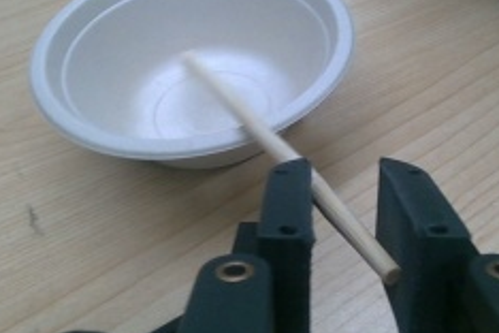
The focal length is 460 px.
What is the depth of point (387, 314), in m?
0.162
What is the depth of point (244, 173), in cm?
20.3
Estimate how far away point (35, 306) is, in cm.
16.7
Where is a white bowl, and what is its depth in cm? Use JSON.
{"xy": [244, 11], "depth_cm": 22.3}
